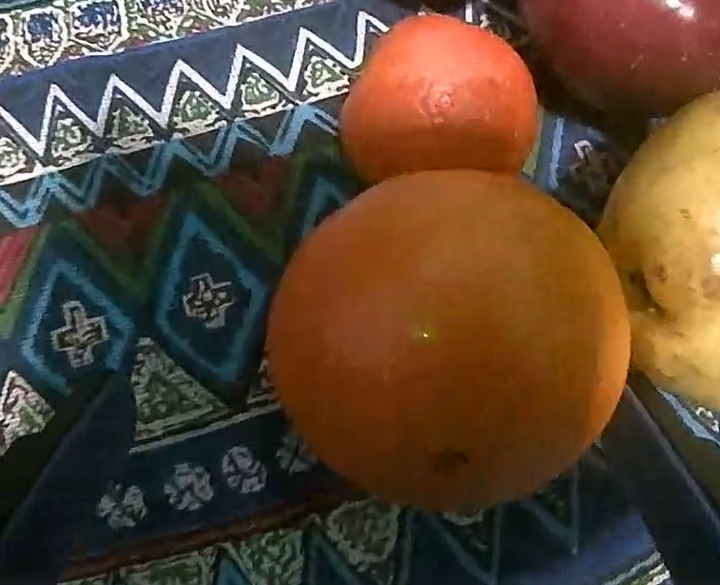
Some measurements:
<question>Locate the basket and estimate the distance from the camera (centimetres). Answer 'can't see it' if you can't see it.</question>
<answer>can't see it</answer>
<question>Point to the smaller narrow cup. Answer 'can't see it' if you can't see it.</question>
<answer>can't see it</answer>
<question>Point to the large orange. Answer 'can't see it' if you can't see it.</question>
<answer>column 449, row 337</answer>
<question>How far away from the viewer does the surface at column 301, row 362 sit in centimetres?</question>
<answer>About 9.3 centimeters</answer>
